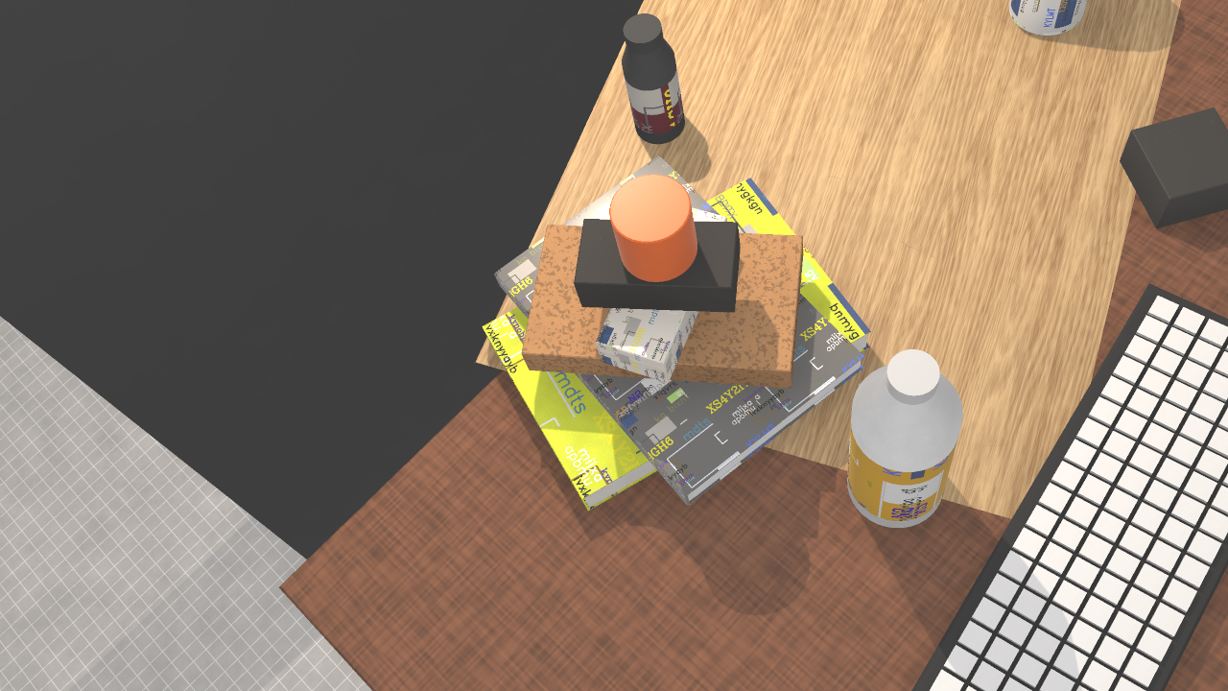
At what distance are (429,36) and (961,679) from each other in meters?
0.729

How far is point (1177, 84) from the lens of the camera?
3.202ft

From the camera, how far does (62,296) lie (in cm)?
98.5

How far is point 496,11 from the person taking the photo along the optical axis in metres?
1.170

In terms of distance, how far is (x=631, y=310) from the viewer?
83.2 centimetres

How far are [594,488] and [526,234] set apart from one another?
2.096 feet

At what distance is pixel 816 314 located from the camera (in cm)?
87.8

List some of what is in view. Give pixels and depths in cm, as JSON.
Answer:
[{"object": "bottle", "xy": [903, 440], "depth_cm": 72.4}]

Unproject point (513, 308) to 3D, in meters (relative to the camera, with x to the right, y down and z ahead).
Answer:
(-0.081, -0.030, 0.973)

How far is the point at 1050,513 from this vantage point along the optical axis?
2.676 ft

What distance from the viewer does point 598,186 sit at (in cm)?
101.5

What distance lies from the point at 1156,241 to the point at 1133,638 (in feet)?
1.032

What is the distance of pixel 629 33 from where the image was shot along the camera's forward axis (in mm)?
930

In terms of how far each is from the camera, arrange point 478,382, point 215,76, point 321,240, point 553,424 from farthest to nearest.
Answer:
point 478,382, point 321,240, point 215,76, point 553,424

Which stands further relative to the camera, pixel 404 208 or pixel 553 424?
pixel 404 208

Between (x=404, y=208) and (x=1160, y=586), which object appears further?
(x=404, y=208)

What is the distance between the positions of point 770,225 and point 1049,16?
299 millimetres

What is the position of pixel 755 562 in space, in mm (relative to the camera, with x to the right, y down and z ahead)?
(100, 154, 848)
